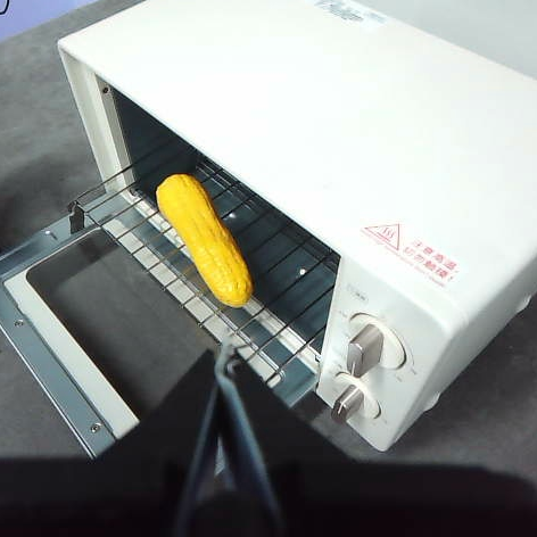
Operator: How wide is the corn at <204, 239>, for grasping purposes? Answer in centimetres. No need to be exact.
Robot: Somewhere near 3 centimetres.
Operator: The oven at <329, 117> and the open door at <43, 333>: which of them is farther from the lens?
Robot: The open door is deeper.
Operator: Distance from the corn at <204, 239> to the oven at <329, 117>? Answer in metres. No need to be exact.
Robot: It comes to 0.13 metres.
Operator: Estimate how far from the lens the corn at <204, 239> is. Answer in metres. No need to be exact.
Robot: That's 0.39 metres.
